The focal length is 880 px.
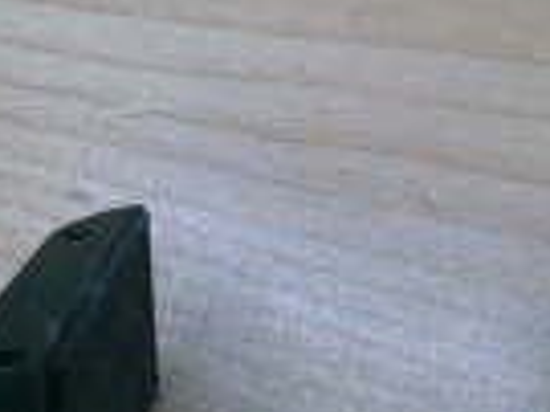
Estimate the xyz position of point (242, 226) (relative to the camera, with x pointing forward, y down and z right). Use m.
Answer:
(0.119, 0.003, -0.004)

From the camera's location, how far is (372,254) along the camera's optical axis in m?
0.12

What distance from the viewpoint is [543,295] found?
11.2cm

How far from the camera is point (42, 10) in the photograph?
5.52 inches

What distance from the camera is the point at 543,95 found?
5.06 inches

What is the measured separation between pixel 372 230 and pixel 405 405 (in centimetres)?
2.5

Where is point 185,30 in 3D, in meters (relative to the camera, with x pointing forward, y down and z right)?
(0.137, -0.027, -0.014)

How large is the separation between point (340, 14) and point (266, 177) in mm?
32

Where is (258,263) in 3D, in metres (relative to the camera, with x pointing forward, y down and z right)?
(0.116, 0.008, -0.002)

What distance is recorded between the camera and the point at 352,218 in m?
0.12

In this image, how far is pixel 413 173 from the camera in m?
0.12

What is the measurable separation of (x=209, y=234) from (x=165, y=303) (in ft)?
0.04

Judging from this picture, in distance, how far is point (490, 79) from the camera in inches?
5.13

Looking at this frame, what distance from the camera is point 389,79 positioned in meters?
0.13

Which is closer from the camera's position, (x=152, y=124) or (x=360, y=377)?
(x=360, y=377)

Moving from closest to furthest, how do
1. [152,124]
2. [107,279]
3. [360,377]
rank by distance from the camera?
1. [107,279]
2. [360,377]
3. [152,124]

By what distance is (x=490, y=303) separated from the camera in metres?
0.11

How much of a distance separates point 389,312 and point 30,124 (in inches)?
2.30

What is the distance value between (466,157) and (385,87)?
16 millimetres

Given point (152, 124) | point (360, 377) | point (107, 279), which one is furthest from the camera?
point (152, 124)

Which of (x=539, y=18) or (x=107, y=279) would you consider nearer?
(x=107, y=279)

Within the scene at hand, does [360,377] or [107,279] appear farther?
[360,377]

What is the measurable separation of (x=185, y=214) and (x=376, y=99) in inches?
1.30
